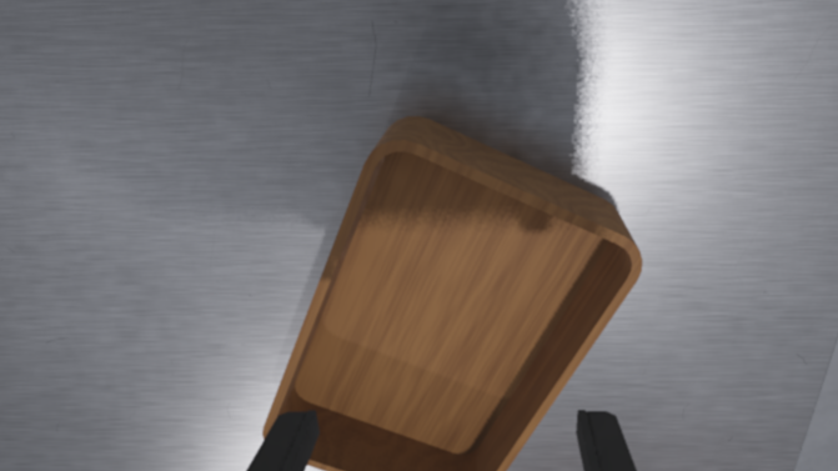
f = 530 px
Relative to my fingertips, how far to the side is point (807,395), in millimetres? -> Probably 143mm right.
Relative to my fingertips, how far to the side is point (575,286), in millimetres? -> Probably 42mm right.
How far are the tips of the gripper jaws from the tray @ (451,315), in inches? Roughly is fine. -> approx 3in
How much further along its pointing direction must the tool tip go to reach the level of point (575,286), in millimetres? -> Point (575,286) is 80mm ahead.
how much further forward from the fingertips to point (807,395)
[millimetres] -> 84mm more.
